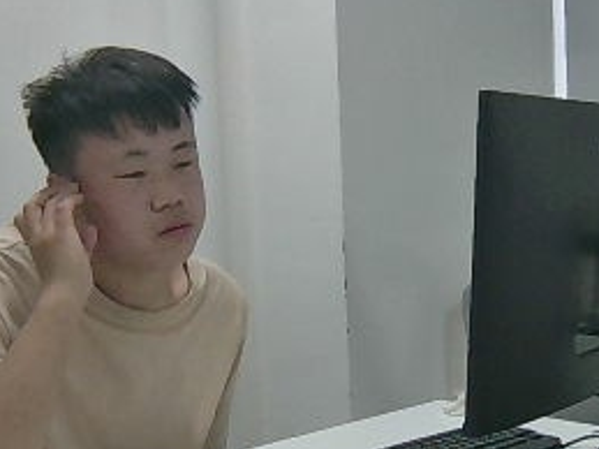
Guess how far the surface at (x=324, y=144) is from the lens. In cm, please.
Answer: approx. 238 cm
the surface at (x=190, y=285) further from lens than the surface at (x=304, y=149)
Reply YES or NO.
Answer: NO
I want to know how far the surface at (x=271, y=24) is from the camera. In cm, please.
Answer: approx. 247 cm
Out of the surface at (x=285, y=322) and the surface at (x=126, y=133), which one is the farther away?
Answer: the surface at (x=285, y=322)
